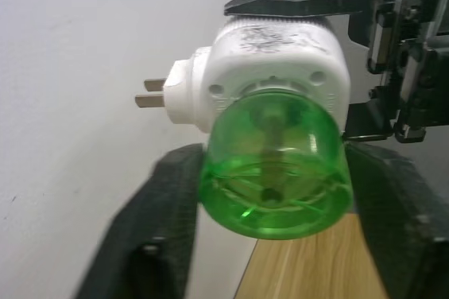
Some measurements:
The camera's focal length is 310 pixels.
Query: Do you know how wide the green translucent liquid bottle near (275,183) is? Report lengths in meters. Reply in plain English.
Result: To grasp the green translucent liquid bottle near (275,183), the gripper must open about 0.041 m.
